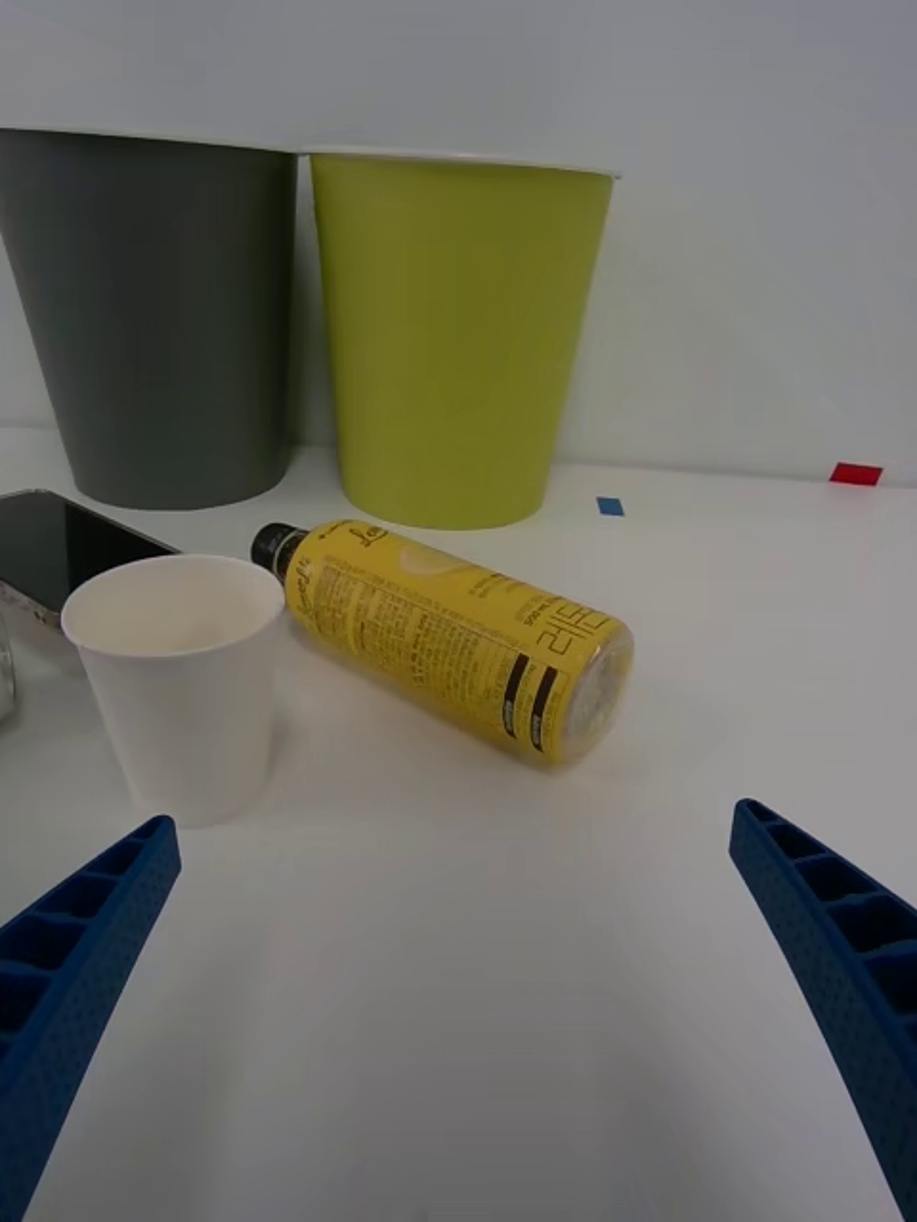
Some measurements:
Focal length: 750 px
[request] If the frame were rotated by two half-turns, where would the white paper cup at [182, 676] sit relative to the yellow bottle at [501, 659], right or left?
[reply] left
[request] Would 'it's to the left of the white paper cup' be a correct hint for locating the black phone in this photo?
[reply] yes
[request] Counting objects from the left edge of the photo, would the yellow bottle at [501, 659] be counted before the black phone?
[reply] no
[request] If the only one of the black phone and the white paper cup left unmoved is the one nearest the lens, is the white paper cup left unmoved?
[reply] yes
